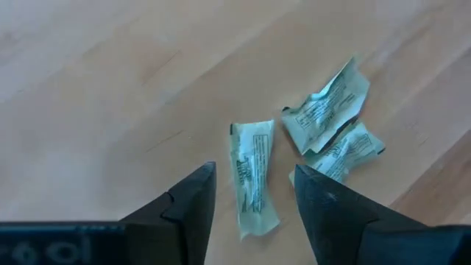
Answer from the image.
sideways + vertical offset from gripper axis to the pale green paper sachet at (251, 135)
left: 0.1 in, up: 0.4 in
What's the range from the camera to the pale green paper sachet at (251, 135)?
5.1 in
